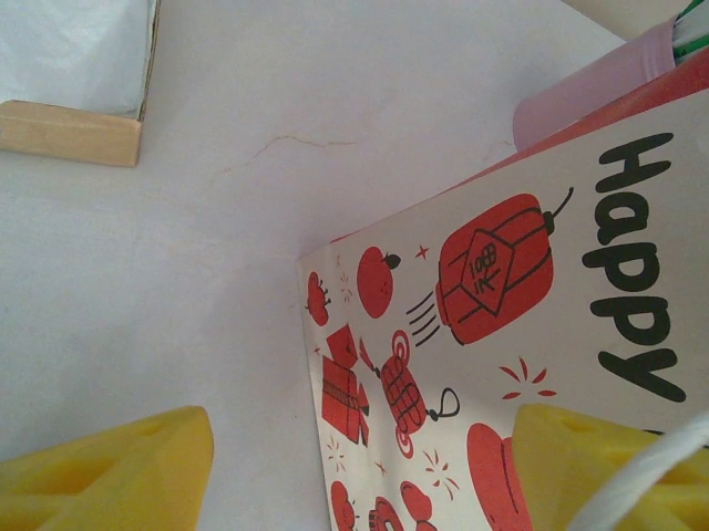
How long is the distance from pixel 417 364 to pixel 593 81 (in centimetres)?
35.6

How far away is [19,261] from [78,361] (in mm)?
65

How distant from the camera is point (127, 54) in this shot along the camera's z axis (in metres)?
0.257

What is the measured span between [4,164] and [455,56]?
1.294 feet

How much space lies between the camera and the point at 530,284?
133 millimetres

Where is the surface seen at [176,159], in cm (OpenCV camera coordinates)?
(-12.1, -7.1, 29.4)

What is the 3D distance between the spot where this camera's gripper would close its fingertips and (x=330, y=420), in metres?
0.206

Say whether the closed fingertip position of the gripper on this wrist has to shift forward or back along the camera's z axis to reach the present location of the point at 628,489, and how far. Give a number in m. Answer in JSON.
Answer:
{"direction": "back", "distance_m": 0.035}

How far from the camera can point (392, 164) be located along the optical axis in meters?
0.383

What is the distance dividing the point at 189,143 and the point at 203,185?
1.20 inches

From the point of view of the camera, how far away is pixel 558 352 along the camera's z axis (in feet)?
0.404

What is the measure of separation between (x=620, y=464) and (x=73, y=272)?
281mm

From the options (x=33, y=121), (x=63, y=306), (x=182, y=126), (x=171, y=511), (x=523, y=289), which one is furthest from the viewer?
(x=182, y=126)

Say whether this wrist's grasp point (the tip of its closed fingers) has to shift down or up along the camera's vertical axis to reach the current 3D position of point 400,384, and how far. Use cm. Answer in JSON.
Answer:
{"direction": "down", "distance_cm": 2.1}

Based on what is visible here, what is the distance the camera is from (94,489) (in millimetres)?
60

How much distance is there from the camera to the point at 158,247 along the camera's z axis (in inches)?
11.03

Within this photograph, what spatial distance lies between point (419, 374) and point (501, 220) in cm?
7.8

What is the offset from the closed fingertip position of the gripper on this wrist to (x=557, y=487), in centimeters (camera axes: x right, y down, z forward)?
(3.3, 0.4, -1.9)

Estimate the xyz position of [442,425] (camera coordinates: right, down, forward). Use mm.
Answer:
(36, 65, 177)

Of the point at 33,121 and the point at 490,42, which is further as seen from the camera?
the point at 490,42

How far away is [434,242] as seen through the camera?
17.3 cm

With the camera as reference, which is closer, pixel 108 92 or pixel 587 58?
pixel 108 92

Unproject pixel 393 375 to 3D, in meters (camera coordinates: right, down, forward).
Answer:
(0.018, 0.053, 0.207)

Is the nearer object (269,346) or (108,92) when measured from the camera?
(108,92)

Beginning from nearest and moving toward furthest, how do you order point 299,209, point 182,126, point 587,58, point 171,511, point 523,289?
point 171,511
point 523,289
point 182,126
point 299,209
point 587,58

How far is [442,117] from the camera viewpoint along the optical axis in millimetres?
422

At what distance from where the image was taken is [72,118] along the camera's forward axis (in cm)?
22.0
